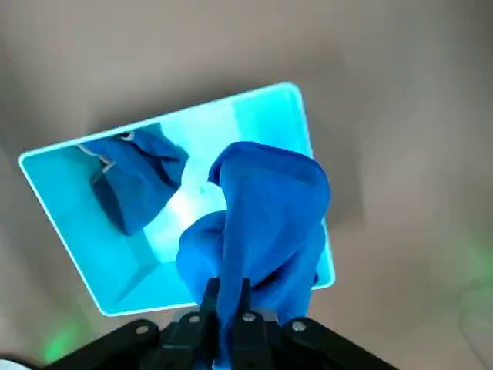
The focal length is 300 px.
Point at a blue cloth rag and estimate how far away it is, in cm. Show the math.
Position in the image: (139, 179)
Endpoints: (95, 193), (184, 164)
Size in pixels = sqrt((184 - 95)^2 + (193 - 164)^2) = 94 px
Real size: about 13.5 cm
Distance from the camera = focal length * real size / size in pixels = 300 * 13.5 / 94 = 43.1 cm
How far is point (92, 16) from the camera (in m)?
0.365
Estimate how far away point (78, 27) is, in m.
0.371
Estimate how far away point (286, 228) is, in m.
0.163
